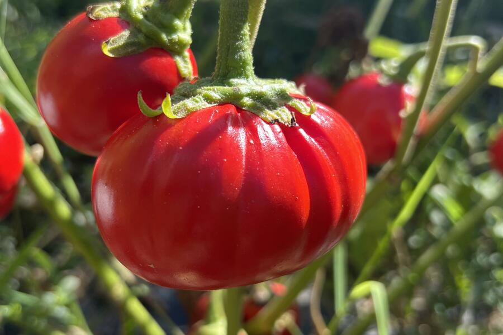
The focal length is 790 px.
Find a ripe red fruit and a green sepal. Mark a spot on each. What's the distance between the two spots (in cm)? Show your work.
Ripe red fruit: pixel (226, 195), depth: about 14.8 cm
Green sepal: pixel (239, 96), depth: about 16.2 cm
Offset in the image plane: about 2.0 cm
Depth offset = 16.2 - 14.8 = 1.4 cm
Straight-line distance = sqrt(offset in the image plane^2 + depth offset^2) = sqrt(2.0^2 + 1.4^2) = 2.4 cm
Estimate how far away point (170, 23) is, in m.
0.171
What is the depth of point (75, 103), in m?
0.172
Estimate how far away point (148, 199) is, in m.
0.150
